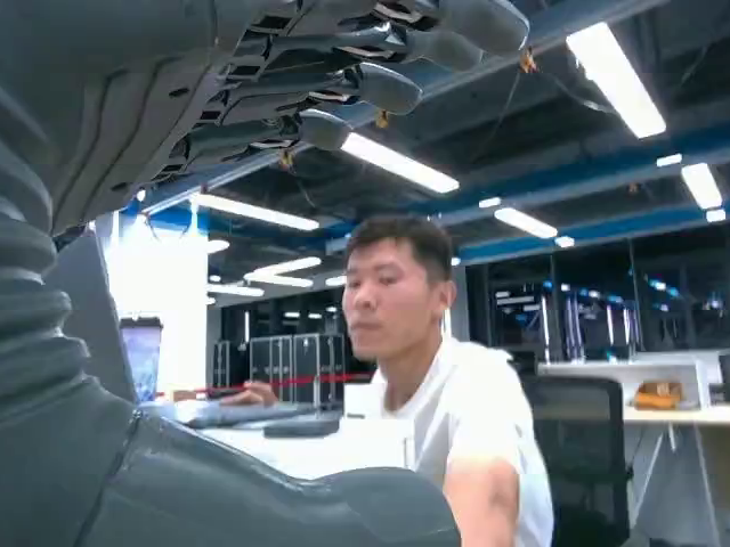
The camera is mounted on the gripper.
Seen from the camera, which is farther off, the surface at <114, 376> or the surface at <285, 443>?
The surface at <114, 376>.
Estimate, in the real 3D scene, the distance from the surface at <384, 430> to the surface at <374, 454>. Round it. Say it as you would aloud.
Three centimetres.
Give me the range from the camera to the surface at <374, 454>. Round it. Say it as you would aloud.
Fifty-two centimetres.
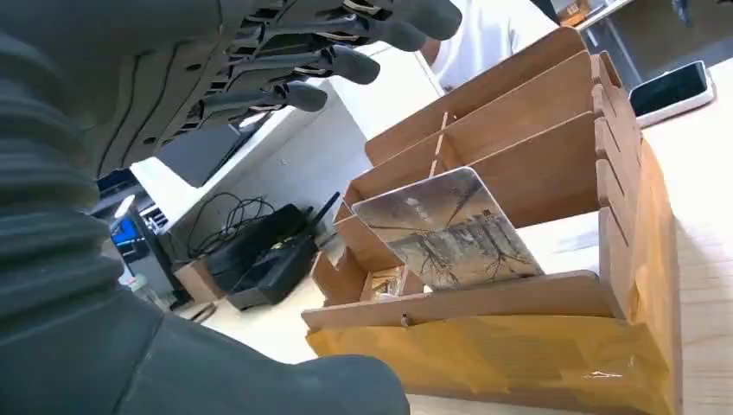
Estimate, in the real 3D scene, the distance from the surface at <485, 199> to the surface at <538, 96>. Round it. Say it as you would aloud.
Fourteen centimetres.
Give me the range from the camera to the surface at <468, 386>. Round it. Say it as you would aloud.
Twenty centimetres.
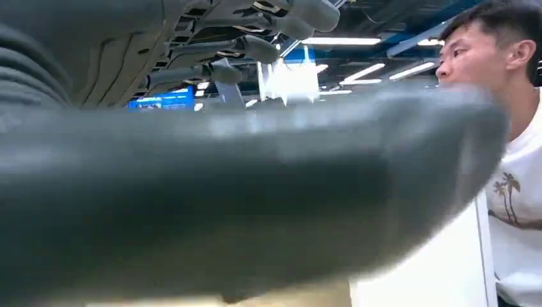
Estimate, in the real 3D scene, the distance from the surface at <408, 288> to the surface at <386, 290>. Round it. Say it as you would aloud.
Three centimetres.
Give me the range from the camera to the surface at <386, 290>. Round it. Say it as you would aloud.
Thirty centimetres.
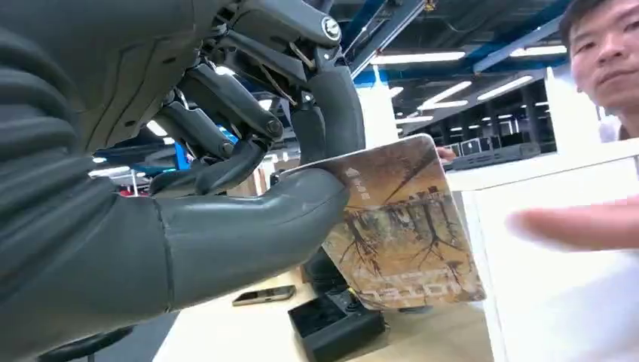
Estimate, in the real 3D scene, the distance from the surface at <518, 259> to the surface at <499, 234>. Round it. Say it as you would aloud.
Three centimetres.
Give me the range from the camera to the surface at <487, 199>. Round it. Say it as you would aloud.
Twenty-seven centimetres.
